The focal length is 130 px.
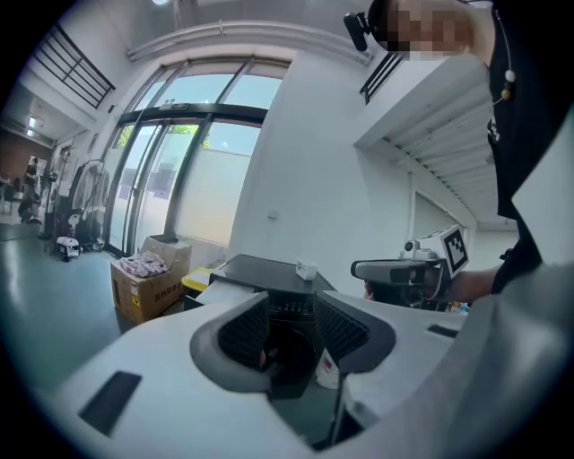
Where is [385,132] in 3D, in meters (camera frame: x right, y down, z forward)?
(1.094, -1.087, 1.151)

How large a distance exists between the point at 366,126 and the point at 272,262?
1810 millimetres

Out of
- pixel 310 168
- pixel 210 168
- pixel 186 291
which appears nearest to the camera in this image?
pixel 186 291

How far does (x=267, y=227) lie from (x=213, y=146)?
1461 millimetres

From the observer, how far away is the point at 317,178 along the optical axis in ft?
4.715

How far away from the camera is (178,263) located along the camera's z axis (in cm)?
112.8

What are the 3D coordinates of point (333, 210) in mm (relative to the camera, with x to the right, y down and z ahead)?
(493, -194, 1455)

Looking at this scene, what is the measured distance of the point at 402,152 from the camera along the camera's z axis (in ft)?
4.881

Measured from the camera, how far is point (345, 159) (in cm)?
149.1

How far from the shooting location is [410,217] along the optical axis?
1641 millimetres

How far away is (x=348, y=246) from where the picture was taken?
1475 millimetres

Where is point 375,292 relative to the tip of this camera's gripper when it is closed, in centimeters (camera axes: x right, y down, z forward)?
(13.3, 5.3, 7.7)

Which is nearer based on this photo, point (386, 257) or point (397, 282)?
point (397, 282)

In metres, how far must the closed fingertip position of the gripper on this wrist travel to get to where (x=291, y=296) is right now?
0.469

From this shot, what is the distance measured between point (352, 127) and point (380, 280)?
6.982 feet

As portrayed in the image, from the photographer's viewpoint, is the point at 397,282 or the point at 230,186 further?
the point at 230,186

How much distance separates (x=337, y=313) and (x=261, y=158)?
1.555m

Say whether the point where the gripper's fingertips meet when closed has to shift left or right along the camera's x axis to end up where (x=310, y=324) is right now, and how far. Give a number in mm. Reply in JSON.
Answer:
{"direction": "right", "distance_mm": 87}

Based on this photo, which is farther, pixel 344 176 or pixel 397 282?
pixel 344 176

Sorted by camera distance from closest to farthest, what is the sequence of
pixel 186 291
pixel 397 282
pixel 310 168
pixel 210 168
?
pixel 397 282 < pixel 186 291 < pixel 310 168 < pixel 210 168

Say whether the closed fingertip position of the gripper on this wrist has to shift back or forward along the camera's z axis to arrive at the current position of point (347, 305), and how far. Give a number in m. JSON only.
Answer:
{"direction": "back", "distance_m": 0.043}

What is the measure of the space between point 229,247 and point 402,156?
2569mm

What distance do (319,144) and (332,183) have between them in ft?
1.651

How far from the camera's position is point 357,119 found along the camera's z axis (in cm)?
145.5

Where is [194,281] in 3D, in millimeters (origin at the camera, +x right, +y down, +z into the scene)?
(-731, 421, 881)

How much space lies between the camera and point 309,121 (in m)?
1.442

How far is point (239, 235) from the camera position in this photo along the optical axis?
1.307m
